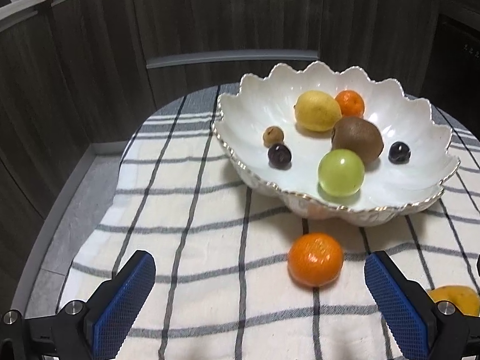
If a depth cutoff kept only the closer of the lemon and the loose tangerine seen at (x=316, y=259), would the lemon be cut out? Yes
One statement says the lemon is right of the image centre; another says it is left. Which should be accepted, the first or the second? The first
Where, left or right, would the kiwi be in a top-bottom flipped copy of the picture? Right
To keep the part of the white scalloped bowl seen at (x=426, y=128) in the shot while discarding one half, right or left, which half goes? Left
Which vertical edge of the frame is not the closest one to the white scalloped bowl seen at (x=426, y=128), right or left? Left
